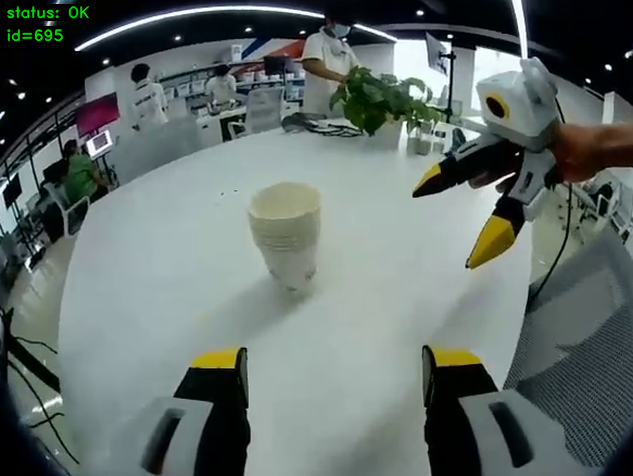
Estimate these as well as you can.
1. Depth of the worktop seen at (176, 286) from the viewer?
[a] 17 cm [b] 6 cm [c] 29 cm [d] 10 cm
[c]
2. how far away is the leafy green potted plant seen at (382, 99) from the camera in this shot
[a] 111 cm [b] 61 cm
[b]
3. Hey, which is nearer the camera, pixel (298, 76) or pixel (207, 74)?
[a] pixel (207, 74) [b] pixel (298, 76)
[a]
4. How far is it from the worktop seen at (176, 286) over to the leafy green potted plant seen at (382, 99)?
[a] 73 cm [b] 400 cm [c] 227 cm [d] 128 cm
[a]
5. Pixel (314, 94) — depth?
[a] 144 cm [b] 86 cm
[a]
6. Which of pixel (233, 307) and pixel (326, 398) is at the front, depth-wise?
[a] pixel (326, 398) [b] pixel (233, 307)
[a]
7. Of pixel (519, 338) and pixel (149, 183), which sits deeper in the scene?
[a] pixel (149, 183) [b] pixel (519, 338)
[a]
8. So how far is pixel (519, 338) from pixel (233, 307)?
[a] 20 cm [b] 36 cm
[b]
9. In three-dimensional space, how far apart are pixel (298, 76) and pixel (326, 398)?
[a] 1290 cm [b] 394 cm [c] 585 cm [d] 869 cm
[c]
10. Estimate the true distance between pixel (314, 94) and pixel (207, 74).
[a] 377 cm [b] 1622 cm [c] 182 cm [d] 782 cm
[a]
